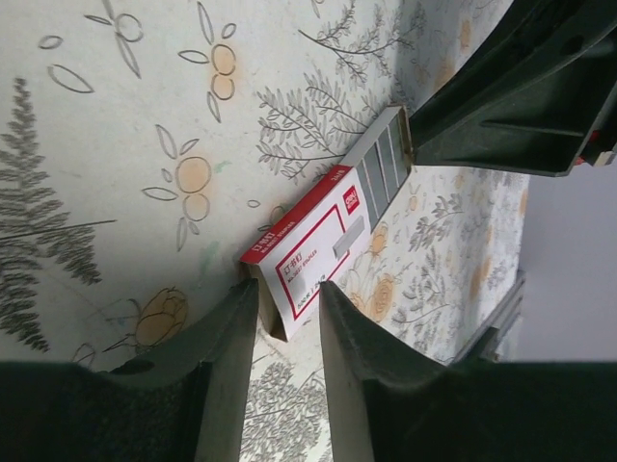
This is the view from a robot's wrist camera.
1. Next, the distance between point (67, 345) and point (429, 38). (in inches)
around 9.6 inches
2. Looking at this photo, what's the depth of point (468, 225)? (in inches)
around 14.7 inches
3. Estimate the distance between the camera and point (379, 112). (in inches)
around 8.3 inches
